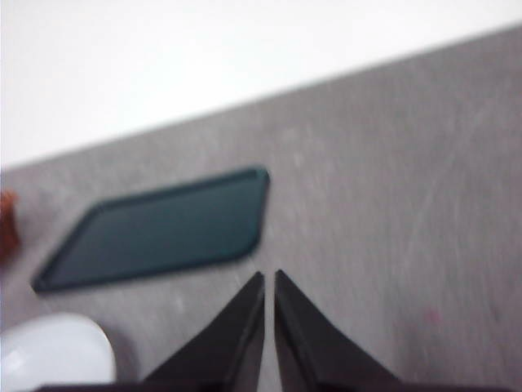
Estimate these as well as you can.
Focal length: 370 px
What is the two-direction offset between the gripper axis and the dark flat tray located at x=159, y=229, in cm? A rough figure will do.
It's 13 centimetres to the left and 12 centimetres down in the gripper's frame.
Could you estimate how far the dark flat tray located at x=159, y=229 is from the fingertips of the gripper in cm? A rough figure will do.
33 centimetres from the fingertips.
